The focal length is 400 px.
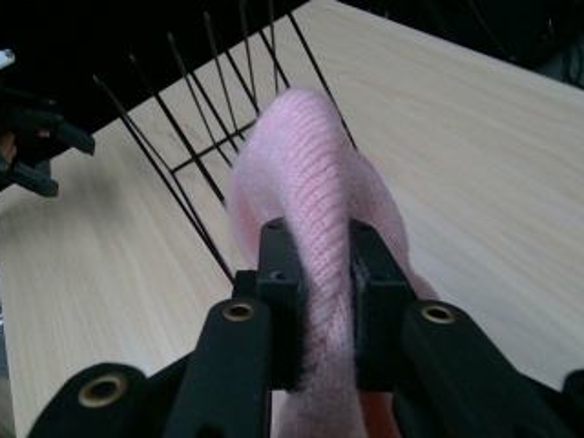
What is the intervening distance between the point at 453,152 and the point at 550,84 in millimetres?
130

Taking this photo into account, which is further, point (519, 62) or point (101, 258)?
point (519, 62)

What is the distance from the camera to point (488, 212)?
1.126ft

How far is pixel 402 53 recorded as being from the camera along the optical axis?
1.644 feet

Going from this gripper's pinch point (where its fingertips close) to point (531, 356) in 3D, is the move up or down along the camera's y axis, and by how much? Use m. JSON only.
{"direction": "down", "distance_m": 0.086}

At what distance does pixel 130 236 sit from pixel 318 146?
0.387 m

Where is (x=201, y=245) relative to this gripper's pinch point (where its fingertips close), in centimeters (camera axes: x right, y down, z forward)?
(-9.5, 2.0, 28.3)

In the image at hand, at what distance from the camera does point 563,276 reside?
0.298 metres

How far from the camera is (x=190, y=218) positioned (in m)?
0.416

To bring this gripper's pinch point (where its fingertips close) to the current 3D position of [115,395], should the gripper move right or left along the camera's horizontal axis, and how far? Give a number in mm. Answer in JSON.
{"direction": "left", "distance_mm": 28}

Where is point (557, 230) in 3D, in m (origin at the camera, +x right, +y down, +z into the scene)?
(0.208, 0.009, 0.319)

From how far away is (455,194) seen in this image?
1.187 feet

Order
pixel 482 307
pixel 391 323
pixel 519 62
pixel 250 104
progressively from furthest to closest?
pixel 519 62
pixel 250 104
pixel 482 307
pixel 391 323

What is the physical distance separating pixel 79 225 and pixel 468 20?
55.06 inches

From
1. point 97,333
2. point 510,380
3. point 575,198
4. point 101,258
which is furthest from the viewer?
point 101,258

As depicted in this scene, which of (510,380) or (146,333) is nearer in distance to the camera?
(510,380)

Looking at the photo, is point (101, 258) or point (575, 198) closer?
point (575, 198)

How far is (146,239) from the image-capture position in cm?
41.9

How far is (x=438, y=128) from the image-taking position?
1.357 ft

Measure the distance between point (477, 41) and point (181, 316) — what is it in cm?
145.0

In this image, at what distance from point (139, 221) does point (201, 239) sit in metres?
0.090

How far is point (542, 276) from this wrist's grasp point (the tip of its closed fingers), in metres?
0.265

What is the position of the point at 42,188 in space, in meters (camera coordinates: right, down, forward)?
(-0.241, -0.029, 0.372)

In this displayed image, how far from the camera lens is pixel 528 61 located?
1.339 m

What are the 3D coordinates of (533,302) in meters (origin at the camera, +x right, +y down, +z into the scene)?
(0.174, 0.060, 0.292)

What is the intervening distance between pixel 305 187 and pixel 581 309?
28.5 centimetres

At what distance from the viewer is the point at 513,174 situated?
1.181 ft
